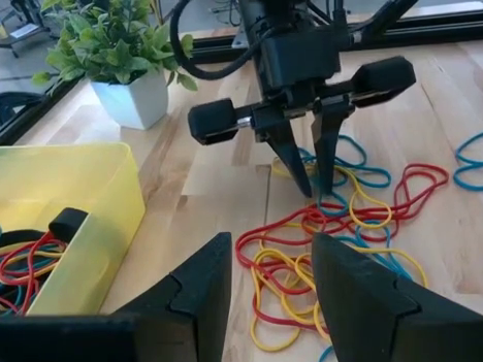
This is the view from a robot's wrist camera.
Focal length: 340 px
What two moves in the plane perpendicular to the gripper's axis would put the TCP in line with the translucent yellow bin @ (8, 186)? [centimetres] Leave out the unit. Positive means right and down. (-25.5, 6.0)
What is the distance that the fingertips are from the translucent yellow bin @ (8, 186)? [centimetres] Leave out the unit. 34.8
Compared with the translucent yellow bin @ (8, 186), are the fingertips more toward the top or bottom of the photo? bottom
